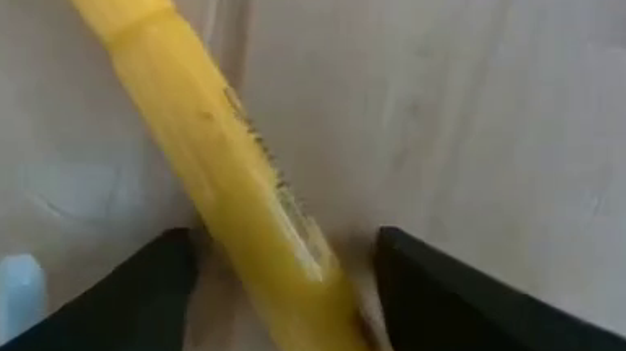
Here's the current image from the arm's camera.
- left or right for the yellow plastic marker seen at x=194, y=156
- Left
